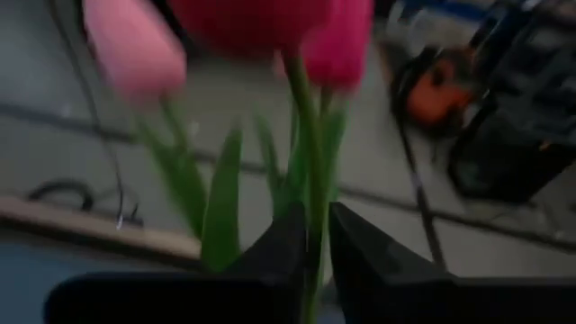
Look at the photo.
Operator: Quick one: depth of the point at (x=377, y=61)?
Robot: about 3.514 m
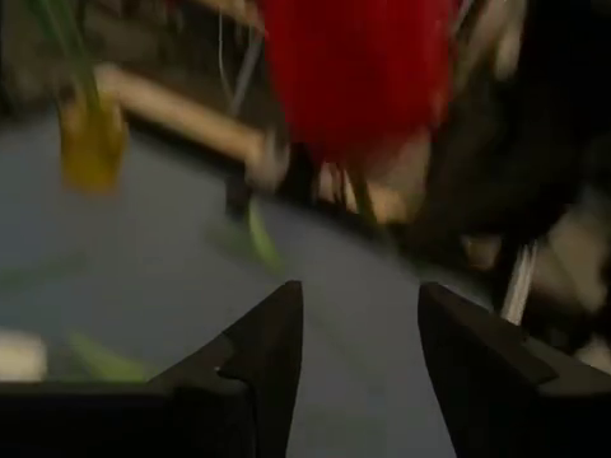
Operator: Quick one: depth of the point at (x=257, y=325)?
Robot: about 0.079 m
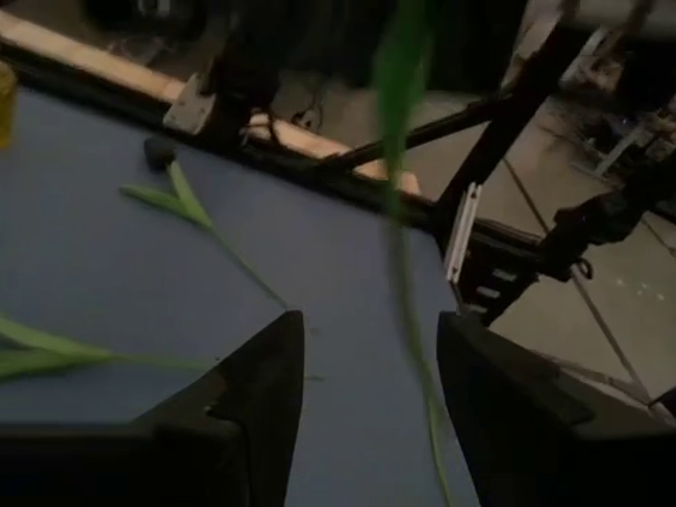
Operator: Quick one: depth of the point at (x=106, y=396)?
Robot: about 0.345 m
